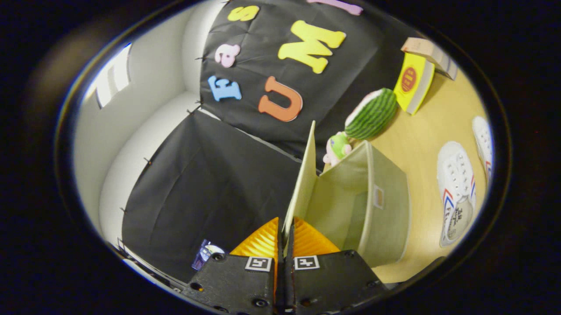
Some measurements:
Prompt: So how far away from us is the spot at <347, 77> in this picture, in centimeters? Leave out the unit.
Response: 54.8

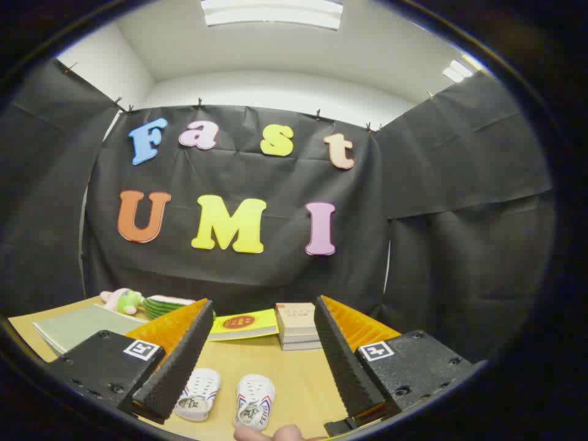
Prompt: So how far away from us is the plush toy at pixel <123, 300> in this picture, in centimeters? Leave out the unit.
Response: 48.5

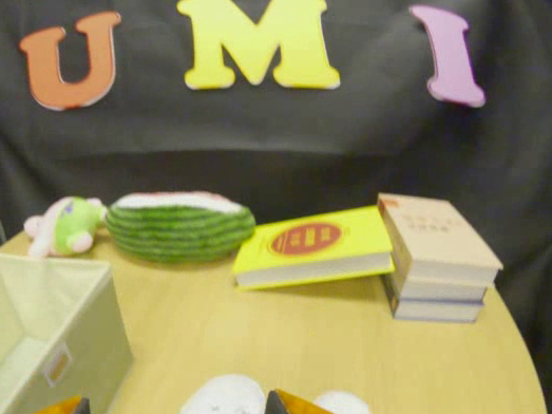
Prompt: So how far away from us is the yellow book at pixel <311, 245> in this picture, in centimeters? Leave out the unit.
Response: 59.2

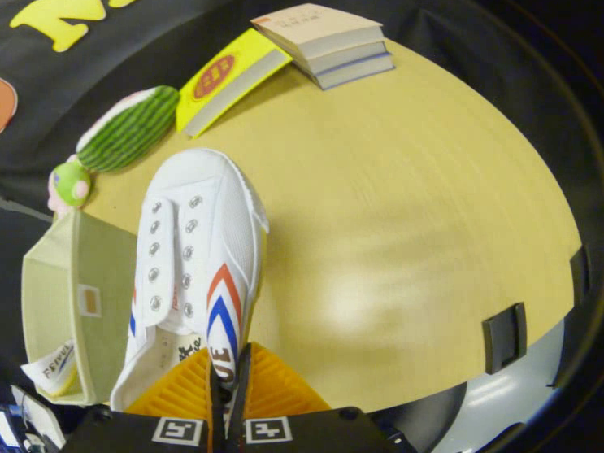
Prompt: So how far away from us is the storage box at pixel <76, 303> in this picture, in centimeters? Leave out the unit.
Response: 17.9

